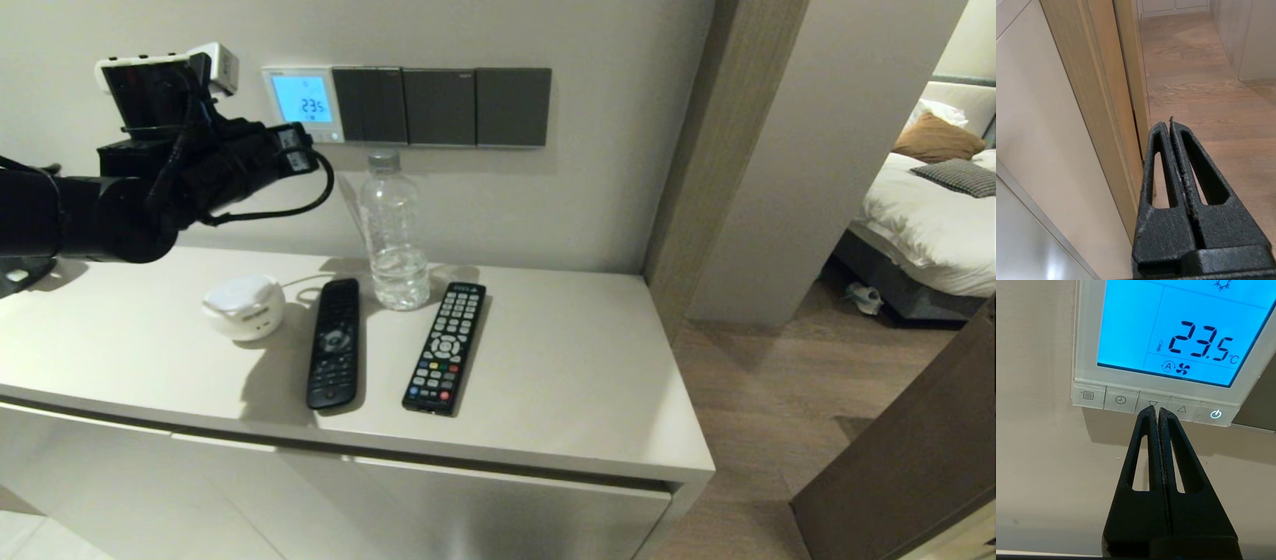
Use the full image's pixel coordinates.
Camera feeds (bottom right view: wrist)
the panel near (1088, 326) z distance from camera - 10.2 cm.
pixel (1229, 455) z distance from camera - 18.1 cm.
pixel (1239, 367) z distance from camera - 11.5 cm.
pixel (1103, 493) z distance from camera - 21.2 cm.
pixel (1088, 320) z distance from camera - 10.0 cm.
pixel (1009, 465) z distance from camera - 18.7 cm.
pixel (1017, 473) depth estimate - 19.3 cm.
est. distance pixel (1009, 465) to pixel (1229, 455) - 16.2 cm.
